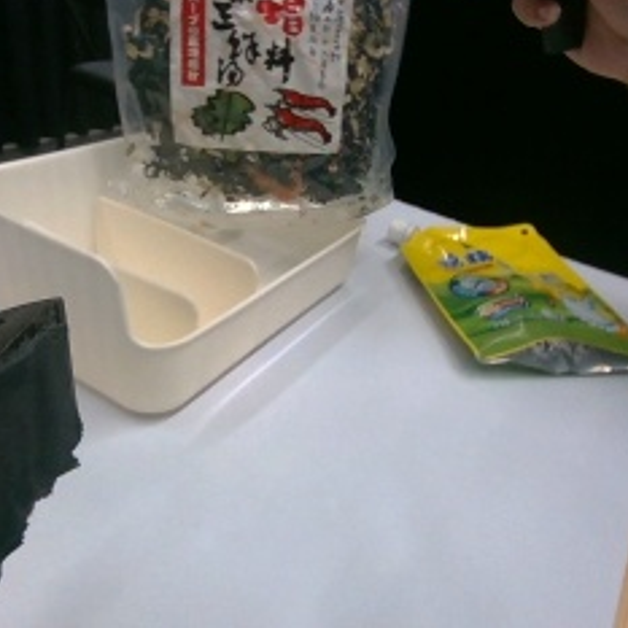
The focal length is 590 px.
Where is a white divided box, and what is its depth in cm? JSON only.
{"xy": [211, 289], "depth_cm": 33.9}
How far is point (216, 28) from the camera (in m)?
0.320
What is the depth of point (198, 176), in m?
0.359
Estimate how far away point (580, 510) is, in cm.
28.0
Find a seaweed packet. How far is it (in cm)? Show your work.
Location: (257, 60)
Edge pixels: (119, 103), (389, 103)
Span in the image = 389 - 119 = 270 px
Actual span: about 16.0 cm
Distance from the camera = focal length * actual span / span in the image = 590 * 16.0 / 270 = 35.0 cm
